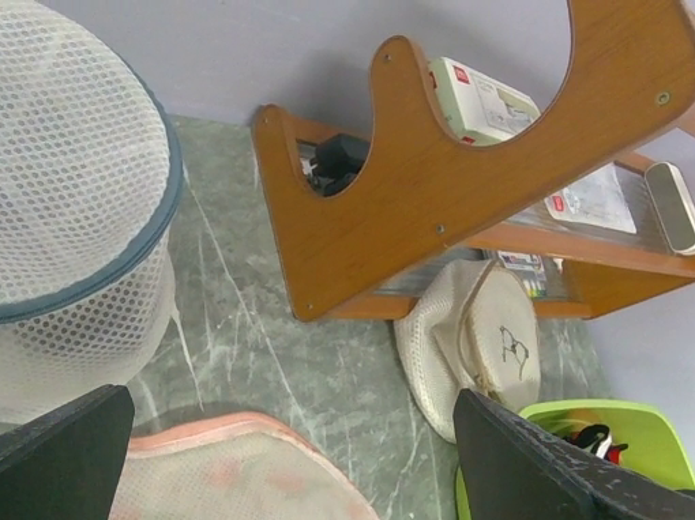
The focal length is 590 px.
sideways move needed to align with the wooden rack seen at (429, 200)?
From here, 0.08m to the right.
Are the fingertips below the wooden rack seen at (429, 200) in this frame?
Yes.
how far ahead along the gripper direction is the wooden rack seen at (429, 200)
About 0.21m.
